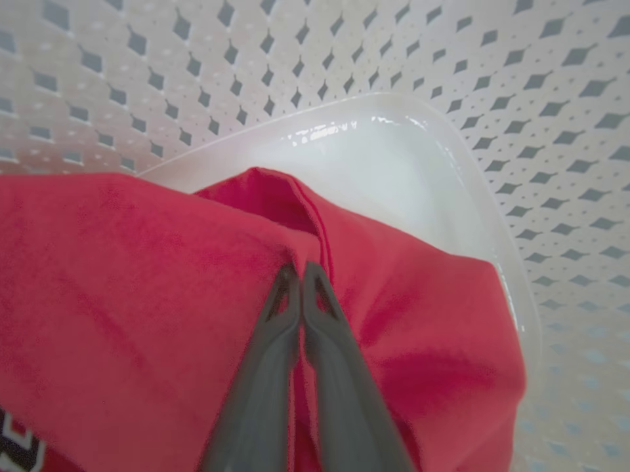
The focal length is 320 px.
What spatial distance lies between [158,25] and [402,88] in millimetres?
101

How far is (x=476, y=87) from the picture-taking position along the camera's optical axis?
0.398ft

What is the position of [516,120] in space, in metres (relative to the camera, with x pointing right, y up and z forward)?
(0.076, 0.044, 0.119)

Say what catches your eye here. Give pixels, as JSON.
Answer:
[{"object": "red clothing", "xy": [84, 275]}]

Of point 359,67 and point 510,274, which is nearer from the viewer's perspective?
point 359,67

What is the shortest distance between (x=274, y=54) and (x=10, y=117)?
7.3 centimetres

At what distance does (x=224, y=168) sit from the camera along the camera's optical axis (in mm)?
131

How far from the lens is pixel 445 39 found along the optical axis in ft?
0.363

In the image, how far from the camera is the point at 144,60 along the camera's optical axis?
0.076 m

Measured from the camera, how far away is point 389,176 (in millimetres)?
150

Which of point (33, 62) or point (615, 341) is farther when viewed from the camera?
point (615, 341)

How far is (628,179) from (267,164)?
0.416 ft

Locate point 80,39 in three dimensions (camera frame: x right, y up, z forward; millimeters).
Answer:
(-48, 41, 62)

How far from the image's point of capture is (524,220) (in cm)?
13.9

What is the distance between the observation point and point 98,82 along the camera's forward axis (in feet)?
0.246

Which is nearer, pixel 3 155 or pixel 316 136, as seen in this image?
pixel 3 155

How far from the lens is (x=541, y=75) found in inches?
4.06
